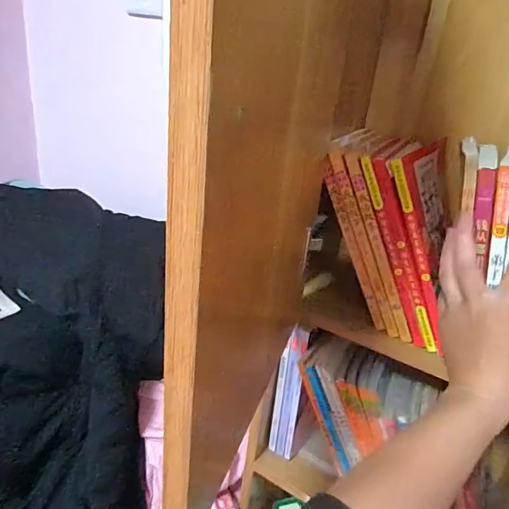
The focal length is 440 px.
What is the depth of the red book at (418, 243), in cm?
47.9
